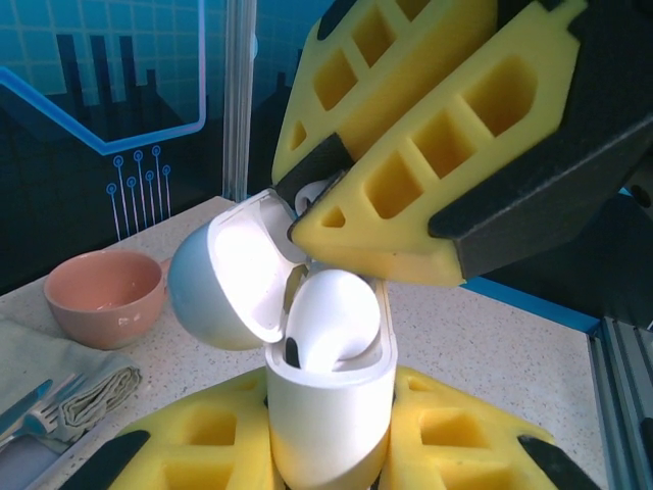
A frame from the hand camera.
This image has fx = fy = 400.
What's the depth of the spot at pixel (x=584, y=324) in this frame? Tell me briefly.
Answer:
63.7 cm, roughly.
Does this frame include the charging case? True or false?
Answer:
True.
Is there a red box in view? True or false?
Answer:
False.
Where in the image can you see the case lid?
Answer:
(x=235, y=281)
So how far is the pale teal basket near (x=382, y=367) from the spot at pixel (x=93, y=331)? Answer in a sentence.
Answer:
The camera can't see the pale teal basket from here.
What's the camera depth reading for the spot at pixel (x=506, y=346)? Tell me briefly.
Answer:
Roughly 54.4 cm from the viewpoint.
